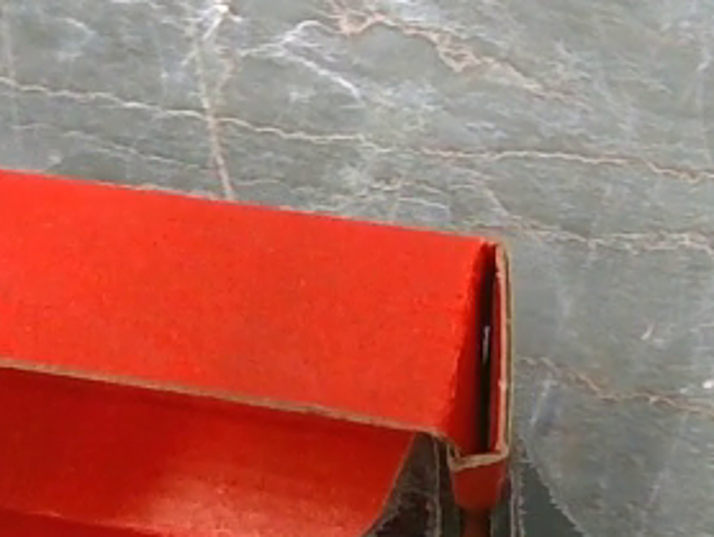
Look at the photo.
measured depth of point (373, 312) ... 4 inches
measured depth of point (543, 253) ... 7 inches
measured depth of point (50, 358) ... 4 inches
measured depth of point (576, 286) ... 7 inches
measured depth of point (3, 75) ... 9 inches
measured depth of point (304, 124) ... 8 inches
